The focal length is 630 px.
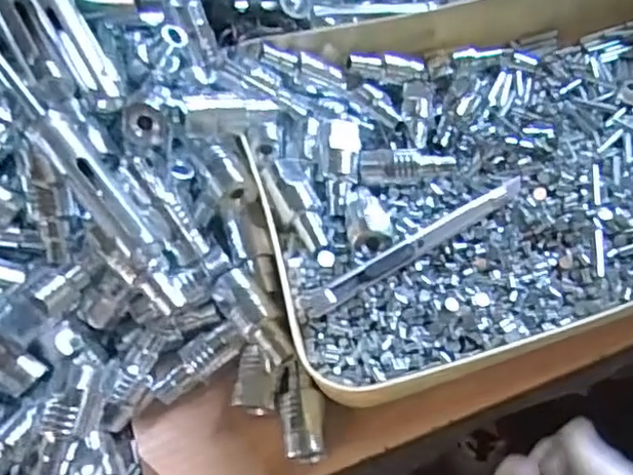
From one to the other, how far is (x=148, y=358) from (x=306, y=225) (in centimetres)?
9.9

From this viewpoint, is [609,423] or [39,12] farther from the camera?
[609,423]

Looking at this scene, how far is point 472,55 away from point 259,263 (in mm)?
192

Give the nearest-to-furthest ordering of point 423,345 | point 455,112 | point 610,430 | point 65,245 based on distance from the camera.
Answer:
point 423,345
point 65,245
point 455,112
point 610,430

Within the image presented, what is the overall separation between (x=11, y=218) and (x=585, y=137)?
301 millimetres

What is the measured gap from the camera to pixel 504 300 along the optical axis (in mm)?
298

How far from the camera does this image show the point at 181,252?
324 mm

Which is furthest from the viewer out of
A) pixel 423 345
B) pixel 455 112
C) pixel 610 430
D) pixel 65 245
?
pixel 610 430

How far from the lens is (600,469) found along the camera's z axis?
0.274 meters

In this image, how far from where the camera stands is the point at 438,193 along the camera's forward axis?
0.342m

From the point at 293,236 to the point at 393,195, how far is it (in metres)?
0.060

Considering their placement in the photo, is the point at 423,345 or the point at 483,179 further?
the point at 483,179

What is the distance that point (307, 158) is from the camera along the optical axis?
368mm

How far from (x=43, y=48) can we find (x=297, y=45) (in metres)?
0.128

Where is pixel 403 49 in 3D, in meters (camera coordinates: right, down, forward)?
(0.057, -0.117, 0.405)

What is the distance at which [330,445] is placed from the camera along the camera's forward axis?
30.4 cm

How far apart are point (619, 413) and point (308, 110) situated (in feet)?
1.111

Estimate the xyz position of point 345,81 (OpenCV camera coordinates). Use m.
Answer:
(0.020, -0.093, 0.394)

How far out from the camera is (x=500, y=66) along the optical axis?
0.412 metres

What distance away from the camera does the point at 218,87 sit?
363 millimetres

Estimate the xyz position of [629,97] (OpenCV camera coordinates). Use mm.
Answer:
(199, -91, 380)

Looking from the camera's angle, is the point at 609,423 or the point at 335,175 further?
the point at 609,423

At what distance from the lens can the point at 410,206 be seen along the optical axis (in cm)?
34.5
